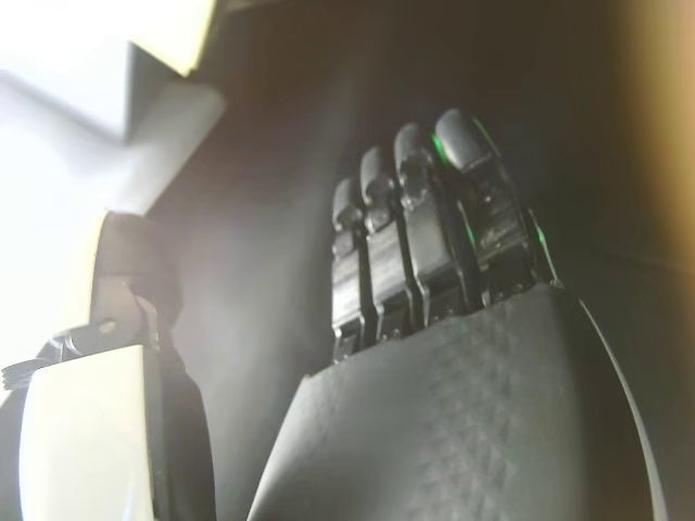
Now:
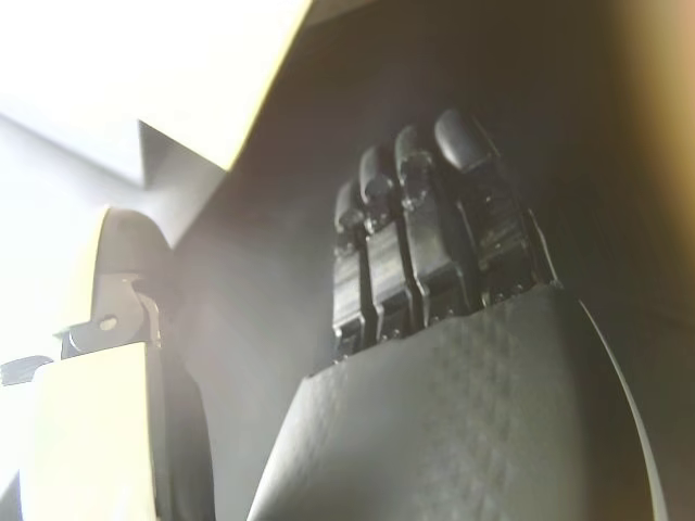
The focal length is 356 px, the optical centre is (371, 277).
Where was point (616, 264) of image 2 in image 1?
[571, 209]
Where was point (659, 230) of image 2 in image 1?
[609, 179]
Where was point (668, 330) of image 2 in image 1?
[614, 265]
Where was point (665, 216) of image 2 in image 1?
[614, 167]
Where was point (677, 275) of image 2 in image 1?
[623, 217]
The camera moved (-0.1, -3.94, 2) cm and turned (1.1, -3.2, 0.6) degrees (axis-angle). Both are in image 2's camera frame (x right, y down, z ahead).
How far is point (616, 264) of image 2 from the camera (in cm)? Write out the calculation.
Same point in image 1: (571, 209)
Lens distortion: small
With the camera's turn undone = (571, 209) rotated by (-1.1, 3.2, -0.6) degrees = (597, 212)
Shift in y = 212 - 264 = -52 px
Pixels from centre = 212 - 277 = -65 px
Depth = (focal length * move down - pixels from centre * move ahead) / shift = (356 * (-3.94) - (-65) * 2) / (-52) = (-1402.64 - (-130)) / (-52) = -1272.64 / (-52) = 24.5 cm
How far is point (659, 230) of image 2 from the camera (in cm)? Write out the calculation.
Same point in image 1: (609, 179)
Lens distortion: small
With the camera's turn undone = (609, 179) rotated by (-1.1, 3.2, -0.6) degrees = (636, 180)
Shift in y = 180 - 230 = -50 px
Pixels from centre = 180 - 277 = -97 px
Depth = (focal length * move down - pixels from centre * move ahead) / shift = (356 * (-3.94) - (-97) * 2) / (-50) = (-1402.64 - (-194)) / (-50) = -1208.64 / (-50) = 24.2 cm
